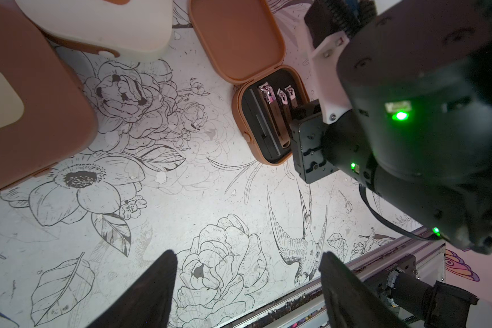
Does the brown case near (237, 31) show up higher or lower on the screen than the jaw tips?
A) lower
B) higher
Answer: B
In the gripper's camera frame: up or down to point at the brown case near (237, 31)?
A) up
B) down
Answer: A
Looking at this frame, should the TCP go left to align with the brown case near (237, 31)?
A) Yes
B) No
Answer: A
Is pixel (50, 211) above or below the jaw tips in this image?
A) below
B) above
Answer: B
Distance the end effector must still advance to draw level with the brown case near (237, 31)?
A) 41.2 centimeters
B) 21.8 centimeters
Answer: B
